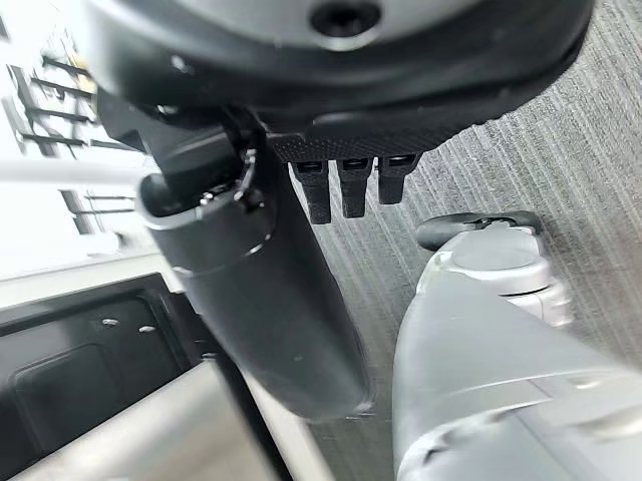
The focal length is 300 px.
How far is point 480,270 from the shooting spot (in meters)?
0.309

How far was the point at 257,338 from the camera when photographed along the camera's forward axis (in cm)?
7.8

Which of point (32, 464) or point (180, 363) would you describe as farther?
point (180, 363)

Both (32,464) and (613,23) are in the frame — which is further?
(613,23)

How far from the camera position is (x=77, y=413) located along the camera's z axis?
271mm

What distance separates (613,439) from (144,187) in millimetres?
164

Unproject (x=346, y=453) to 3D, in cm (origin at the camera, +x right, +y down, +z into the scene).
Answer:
(6.8, 53.0, 78.1)

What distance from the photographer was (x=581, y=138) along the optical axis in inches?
19.29

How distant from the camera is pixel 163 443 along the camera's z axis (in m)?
0.300

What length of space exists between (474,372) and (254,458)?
1.109 feet

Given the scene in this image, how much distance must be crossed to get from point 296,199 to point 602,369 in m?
0.152

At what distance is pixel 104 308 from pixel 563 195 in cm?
69.1

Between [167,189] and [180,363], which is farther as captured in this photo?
[180,363]

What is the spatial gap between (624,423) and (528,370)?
36 mm

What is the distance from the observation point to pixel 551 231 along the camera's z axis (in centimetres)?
52.7

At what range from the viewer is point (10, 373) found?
250mm

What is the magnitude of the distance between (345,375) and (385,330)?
2.039ft

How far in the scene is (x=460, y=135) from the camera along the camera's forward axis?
557mm

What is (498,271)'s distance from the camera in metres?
0.300

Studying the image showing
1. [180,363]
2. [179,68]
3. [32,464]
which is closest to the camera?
[179,68]

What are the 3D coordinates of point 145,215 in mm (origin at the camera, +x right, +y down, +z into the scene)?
(-36, -7, 63)

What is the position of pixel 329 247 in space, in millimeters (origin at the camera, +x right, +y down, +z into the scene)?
(22, -6, 710)

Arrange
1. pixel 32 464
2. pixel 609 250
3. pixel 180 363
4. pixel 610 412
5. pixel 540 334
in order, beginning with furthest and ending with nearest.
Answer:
pixel 609 250, pixel 180 363, pixel 32 464, pixel 540 334, pixel 610 412
